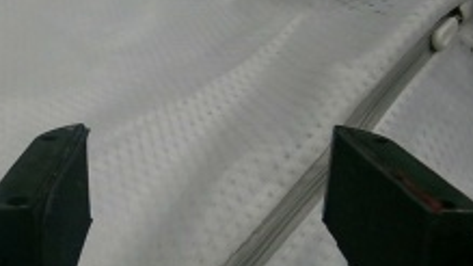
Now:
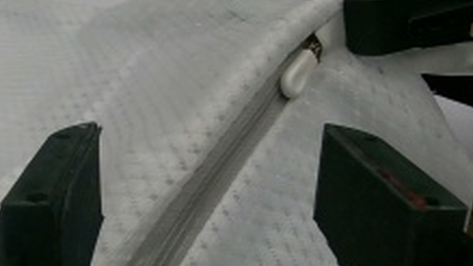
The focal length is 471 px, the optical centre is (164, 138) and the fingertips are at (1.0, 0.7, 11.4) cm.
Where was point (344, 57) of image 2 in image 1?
out of view
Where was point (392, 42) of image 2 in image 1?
out of view
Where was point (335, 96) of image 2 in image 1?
[467, 55]
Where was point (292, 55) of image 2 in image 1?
[440, 21]
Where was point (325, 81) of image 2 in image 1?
[461, 43]
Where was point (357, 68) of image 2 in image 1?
out of view
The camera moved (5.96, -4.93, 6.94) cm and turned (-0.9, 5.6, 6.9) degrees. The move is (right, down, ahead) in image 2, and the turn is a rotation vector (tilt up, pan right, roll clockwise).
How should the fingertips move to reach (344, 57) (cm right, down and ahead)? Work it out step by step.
Same point in image 1: out of view, so can't triangulate
Estimated depth ≈ 17.6 cm
Right of the camera = (x - centre x) × depth / focal length = (344 - 164) × 17.6 / 471 = 6.7 cm
Down from the camera = (y - centre y) × depth / focal length = (57 - 138) × 17.6 / 471 = -3.0 cm
From the fingertips = (right, down, depth) - fingertips = (6.7, -3.0, 17.6) - (1.0, 0.7, 11.4) = (5.7, -3.7, 6.2) cm
Between the fingers? no
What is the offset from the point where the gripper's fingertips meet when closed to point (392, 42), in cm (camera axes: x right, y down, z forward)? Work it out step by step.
Same point in image 1: out of view, so can't triangulate
Estimated depth ≈ 16.2 cm
Right of the camera = (x - centre x) × depth / focal length = (392 - 164) × 16.2 / 471 = 7.8 cm
Down from the camera = (y - centre y) × depth / focal length = (42 - 138) × 16.2 / 471 = -3.3 cm
From the fingertips = (right, down, depth) - fingertips = (7.8, -3.3, 16.2) - (1.0, 0.7, 11.4) = (6.8, -4.0, 4.8) cm
Between the fingers? no
